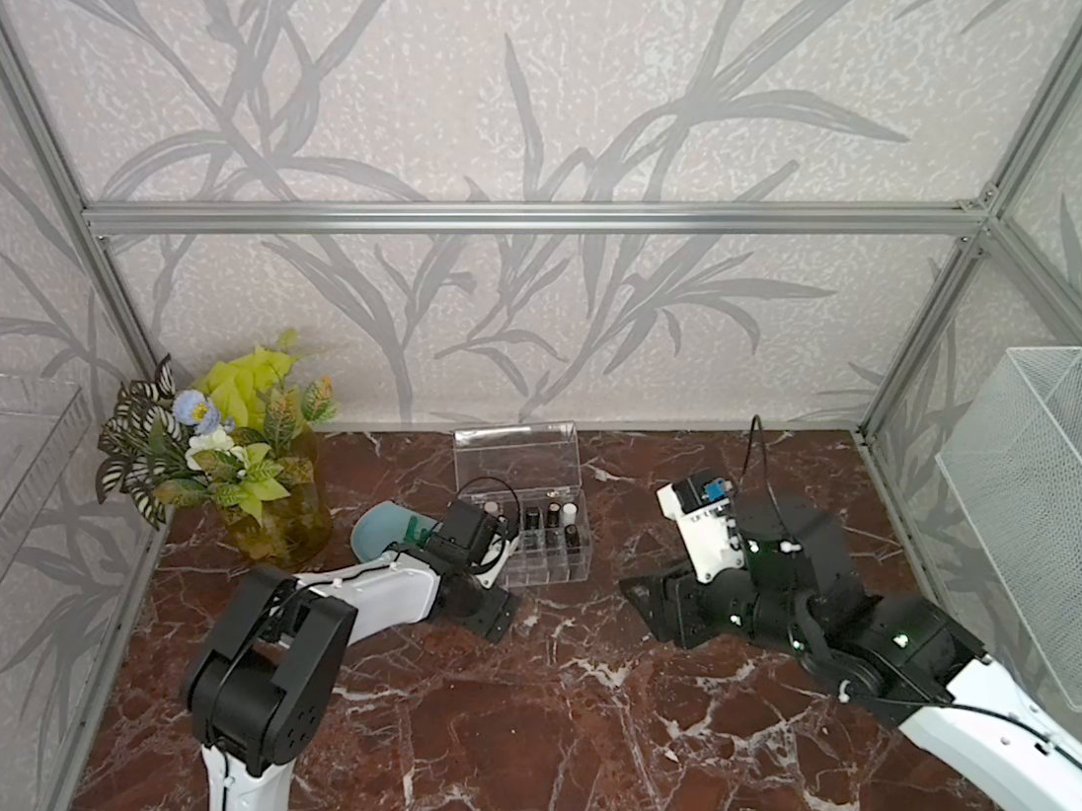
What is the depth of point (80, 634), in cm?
99.5
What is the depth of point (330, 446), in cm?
121.7
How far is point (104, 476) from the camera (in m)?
0.90
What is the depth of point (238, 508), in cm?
89.4
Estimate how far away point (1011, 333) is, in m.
0.96
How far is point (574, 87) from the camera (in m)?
0.86
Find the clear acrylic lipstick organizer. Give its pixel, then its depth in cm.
(535, 467), 118.3 cm
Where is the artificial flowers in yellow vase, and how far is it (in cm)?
(237, 440), 89.8 cm
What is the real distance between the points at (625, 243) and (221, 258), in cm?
57.0
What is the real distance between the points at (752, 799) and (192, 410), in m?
0.81
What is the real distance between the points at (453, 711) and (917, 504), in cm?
81.5
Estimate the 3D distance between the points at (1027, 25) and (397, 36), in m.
0.70
